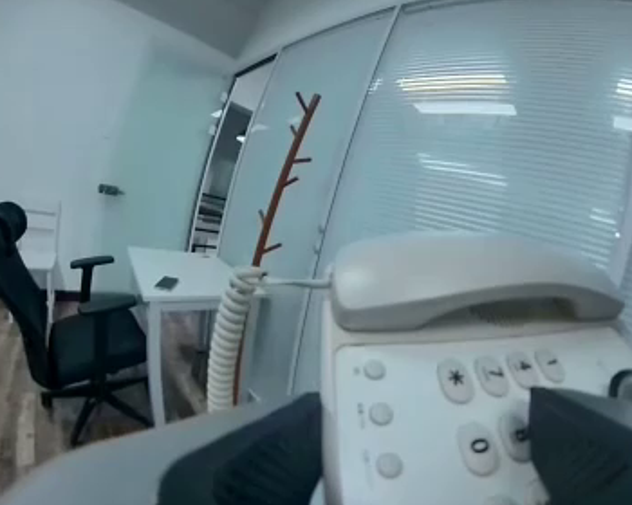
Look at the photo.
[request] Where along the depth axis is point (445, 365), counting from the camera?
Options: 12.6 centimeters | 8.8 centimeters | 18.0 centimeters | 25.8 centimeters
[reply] 8.8 centimeters
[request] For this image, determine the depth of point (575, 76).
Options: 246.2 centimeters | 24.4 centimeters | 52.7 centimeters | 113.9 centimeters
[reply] 52.7 centimeters
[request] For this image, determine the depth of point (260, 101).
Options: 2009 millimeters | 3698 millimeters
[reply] 2009 millimeters
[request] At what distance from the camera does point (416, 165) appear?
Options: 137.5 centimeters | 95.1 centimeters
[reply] 95.1 centimeters
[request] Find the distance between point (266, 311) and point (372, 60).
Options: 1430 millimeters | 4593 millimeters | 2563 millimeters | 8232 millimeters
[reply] 1430 millimeters
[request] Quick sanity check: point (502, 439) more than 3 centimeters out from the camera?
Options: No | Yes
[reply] Yes
